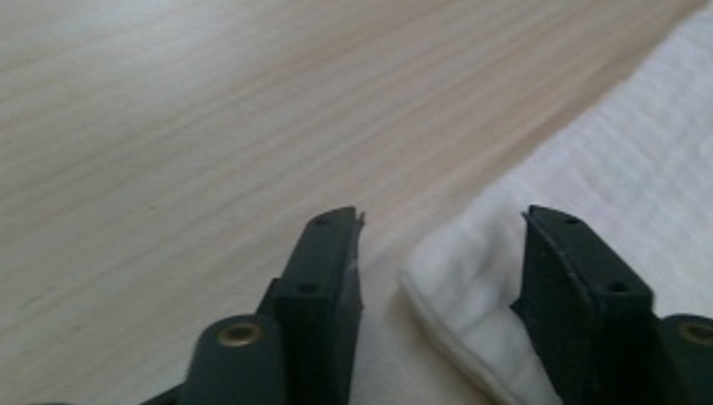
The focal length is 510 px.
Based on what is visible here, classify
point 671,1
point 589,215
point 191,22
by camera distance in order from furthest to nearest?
1. point 671,1
2. point 191,22
3. point 589,215

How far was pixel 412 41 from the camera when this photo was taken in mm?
161

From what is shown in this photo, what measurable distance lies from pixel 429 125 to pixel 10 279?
0.105 m

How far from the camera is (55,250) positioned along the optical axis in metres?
0.115

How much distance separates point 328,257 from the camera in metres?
0.080

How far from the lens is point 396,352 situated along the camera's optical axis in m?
0.109

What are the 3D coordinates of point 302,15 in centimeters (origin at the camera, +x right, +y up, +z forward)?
(-1.7, 5.8, 16.2)

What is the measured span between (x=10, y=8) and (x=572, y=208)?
16.6cm

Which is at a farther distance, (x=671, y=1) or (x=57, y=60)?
(x=671, y=1)

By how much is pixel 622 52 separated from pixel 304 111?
111 mm

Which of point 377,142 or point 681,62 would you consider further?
point 681,62

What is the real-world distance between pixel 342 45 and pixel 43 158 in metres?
0.085

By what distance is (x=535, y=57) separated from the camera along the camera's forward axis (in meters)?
0.162

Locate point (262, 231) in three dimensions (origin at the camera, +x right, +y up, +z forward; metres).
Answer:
(-0.022, -0.007, 0.121)

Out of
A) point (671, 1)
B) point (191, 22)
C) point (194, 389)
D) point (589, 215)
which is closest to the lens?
point (194, 389)

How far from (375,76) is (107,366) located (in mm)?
100

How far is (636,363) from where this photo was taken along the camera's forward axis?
68 mm

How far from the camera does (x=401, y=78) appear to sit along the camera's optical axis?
5.97 inches

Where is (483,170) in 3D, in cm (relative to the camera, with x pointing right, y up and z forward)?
(3.4, 0.9, 13.6)

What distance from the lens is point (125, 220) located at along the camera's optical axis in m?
0.120

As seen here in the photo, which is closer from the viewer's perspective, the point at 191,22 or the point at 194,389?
the point at 194,389

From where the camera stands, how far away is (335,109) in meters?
0.143

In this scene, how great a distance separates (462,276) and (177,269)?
0.062m
